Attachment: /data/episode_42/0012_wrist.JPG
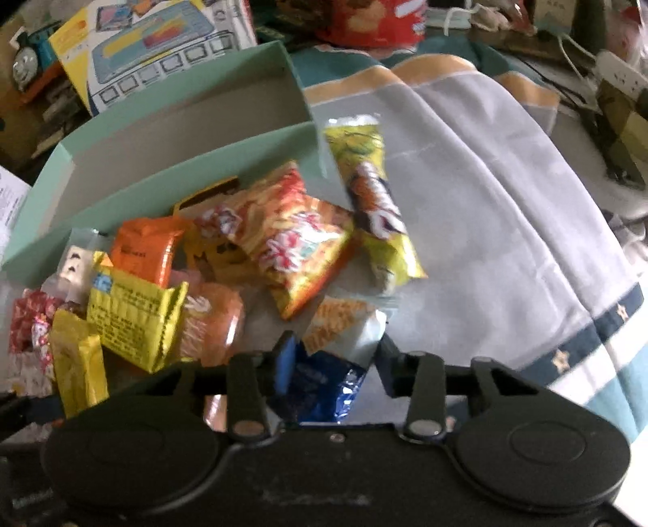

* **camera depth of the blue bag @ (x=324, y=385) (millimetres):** 124
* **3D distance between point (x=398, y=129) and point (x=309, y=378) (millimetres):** 238
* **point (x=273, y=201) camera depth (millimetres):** 160
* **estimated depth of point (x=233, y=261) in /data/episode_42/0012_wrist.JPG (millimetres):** 197
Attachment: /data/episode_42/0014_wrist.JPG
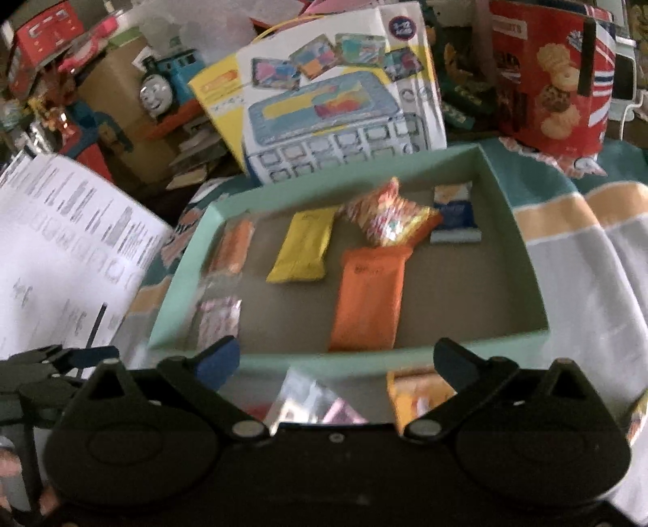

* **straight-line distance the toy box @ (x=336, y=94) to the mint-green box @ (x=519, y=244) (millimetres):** 272
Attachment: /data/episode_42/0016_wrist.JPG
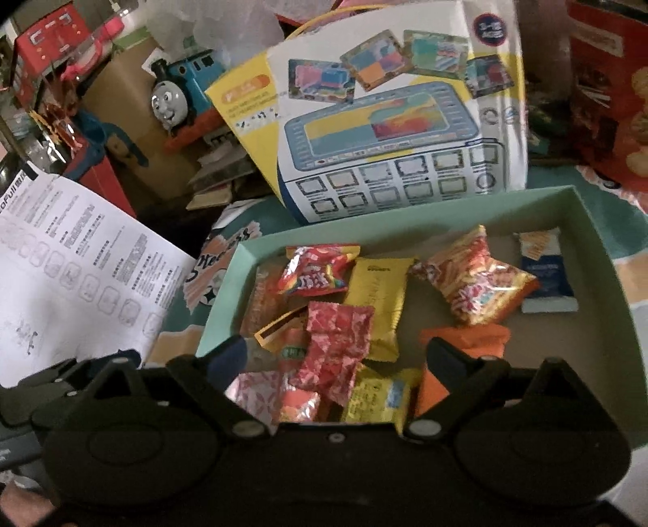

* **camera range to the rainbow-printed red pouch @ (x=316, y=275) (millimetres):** 300
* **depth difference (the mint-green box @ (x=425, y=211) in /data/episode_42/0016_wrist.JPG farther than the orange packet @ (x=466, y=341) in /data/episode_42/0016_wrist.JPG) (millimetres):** 79
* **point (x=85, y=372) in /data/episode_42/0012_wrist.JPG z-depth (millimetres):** 125
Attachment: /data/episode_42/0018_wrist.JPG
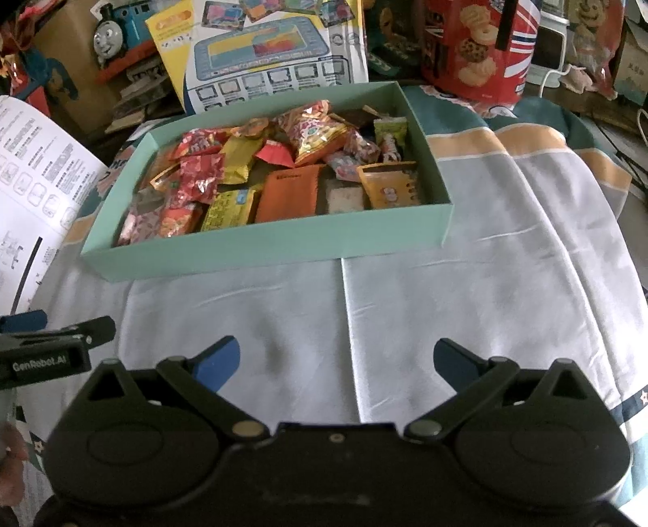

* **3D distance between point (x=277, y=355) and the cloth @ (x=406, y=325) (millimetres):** 105
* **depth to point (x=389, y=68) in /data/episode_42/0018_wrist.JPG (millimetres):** 434
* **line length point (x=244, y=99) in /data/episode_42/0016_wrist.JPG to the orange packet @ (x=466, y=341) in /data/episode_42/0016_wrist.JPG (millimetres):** 303
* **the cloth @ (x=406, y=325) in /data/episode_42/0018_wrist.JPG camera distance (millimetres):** 234
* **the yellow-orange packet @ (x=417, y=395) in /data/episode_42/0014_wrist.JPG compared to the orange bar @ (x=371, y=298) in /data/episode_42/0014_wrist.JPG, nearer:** yellow-orange packet
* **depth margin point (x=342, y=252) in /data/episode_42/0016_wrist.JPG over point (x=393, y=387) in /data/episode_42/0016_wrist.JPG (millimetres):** 107
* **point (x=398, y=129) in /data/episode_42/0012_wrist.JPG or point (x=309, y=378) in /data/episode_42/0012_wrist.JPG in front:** point (x=309, y=378) in /data/episode_42/0012_wrist.JPG
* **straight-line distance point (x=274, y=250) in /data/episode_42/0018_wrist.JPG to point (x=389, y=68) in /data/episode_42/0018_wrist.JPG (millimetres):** 404
